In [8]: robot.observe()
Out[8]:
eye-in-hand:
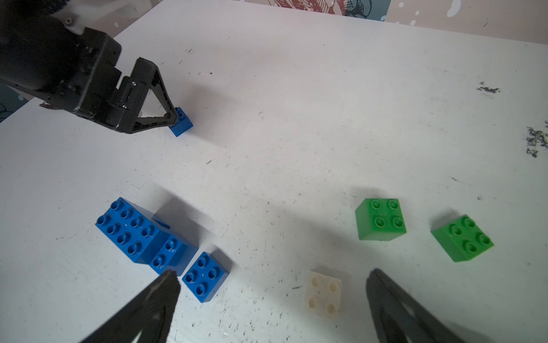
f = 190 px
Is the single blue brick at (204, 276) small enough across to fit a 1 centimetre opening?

No

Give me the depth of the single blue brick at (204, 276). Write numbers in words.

Nineteen centimetres

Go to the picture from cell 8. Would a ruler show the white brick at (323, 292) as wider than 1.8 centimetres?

Yes

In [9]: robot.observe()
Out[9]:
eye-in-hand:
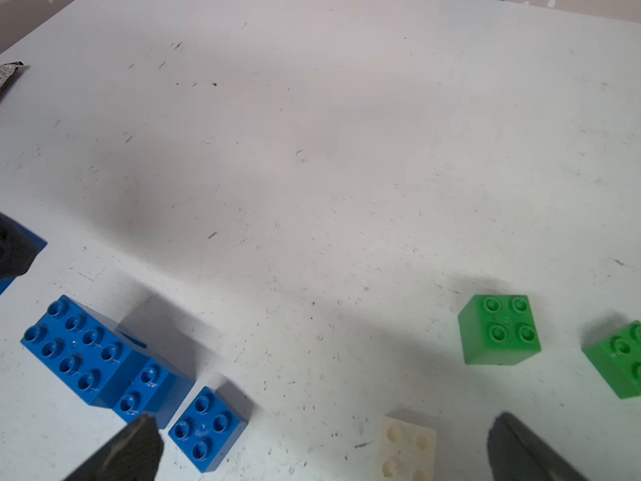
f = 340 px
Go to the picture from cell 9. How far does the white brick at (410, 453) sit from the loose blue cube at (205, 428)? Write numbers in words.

Twelve centimetres

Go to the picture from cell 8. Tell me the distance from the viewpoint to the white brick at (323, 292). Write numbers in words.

Eighteen centimetres

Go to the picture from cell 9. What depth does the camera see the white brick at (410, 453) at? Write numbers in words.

Nineteen centimetres

